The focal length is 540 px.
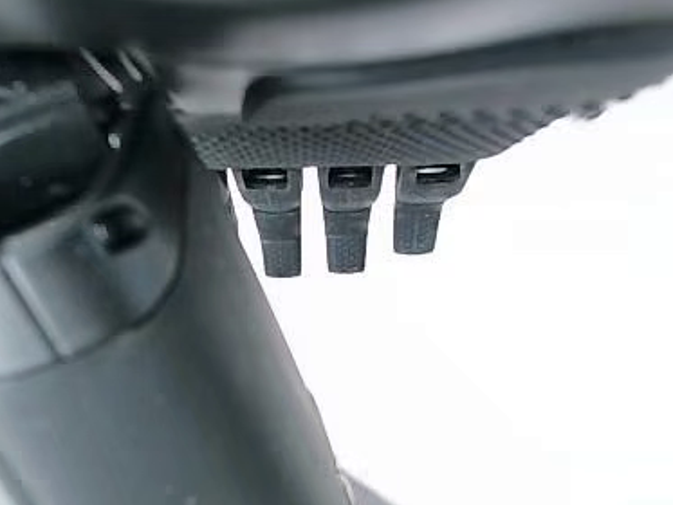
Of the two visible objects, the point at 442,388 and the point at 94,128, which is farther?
the point at 442,388

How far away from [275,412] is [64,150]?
3.7cm

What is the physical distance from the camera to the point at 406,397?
67.6cm

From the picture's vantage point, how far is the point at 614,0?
0.183ft

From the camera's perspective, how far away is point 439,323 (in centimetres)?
66.7

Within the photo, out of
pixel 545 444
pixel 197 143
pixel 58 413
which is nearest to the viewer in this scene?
pixel 58 413

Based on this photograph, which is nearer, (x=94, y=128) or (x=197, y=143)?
(x=94, y=128)

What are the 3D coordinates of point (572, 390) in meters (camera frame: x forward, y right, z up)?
(0.568, 0.241, -0.143)

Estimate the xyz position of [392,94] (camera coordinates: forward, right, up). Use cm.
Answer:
(6.7, 0.6, 1.8)

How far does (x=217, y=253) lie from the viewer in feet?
0.200

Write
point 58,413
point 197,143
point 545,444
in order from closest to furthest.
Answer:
point 58,413 < point 197,143 < point 545,444

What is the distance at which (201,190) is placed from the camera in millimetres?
61

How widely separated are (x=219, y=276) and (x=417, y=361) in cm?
63.9

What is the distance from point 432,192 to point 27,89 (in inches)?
3.66

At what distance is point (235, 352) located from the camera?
61 mm

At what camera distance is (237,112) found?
0.232 feet

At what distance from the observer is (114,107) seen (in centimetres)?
5.6

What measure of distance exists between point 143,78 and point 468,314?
62.1 cm

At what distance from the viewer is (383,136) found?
0.083 m

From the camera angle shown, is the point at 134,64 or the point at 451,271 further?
the point at 451,271

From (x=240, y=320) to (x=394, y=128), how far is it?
3.6cm

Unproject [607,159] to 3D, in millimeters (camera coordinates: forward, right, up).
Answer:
(589, 267, 89)
